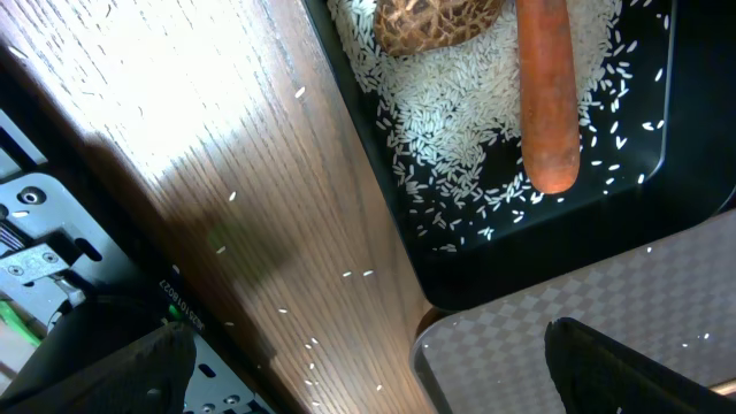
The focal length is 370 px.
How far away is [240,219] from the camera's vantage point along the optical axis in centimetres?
22.4

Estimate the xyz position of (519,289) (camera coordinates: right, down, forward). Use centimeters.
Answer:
(9.1, 5.0, 22.8)

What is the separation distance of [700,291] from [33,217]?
1.516 ft

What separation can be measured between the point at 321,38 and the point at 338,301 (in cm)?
17.6

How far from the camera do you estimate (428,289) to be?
0.226 metres

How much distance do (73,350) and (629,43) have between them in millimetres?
322

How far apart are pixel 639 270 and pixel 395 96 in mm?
241

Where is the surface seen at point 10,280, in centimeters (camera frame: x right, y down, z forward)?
(-17.5, 3.5, 18.0)

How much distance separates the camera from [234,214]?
0.221 metres

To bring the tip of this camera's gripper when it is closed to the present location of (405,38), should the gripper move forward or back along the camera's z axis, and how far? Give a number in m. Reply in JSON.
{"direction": "forward", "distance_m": 0.066}

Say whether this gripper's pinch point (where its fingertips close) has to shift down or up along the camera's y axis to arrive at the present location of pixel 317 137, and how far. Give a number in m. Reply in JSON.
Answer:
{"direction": "up", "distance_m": 0.072}

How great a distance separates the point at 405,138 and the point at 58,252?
182mm

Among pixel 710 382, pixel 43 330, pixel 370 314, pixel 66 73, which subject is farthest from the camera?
pixel 710 382

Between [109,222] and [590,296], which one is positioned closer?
[109,222]

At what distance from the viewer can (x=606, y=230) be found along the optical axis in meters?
0.238

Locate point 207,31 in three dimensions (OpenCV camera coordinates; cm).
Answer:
(-7.5, -8.1, 17.1)

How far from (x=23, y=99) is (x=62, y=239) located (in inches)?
2.66

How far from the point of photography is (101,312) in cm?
19.6

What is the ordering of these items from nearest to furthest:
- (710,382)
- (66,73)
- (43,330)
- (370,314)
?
(66,73)
(43,330)
(370,314)
(710,382)

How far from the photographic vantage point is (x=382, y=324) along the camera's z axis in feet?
0.942

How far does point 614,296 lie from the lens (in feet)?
0.976

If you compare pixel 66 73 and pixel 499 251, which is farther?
pixel 499 251

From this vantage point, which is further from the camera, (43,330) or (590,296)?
(590,296)

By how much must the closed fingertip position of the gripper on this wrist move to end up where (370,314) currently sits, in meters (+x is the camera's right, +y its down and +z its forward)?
(0.001, 0.046, 0.185)

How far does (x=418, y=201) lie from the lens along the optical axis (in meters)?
0.231

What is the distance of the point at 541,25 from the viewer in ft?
0.545

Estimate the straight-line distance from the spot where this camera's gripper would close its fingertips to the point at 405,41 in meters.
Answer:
0.127
